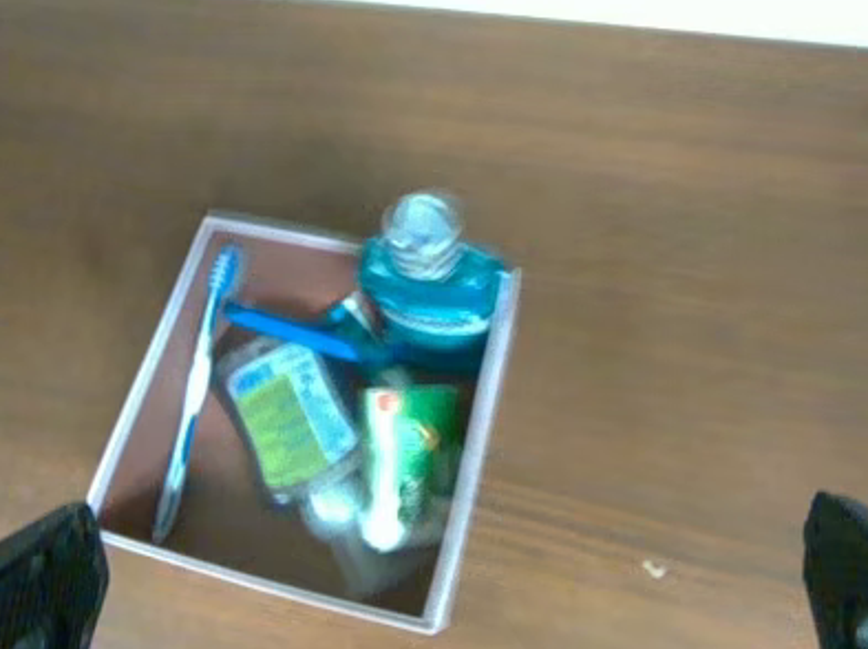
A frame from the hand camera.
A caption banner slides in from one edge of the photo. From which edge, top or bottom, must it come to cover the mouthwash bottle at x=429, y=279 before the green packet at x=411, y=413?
Top
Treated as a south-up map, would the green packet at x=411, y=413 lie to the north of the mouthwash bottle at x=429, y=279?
Yes
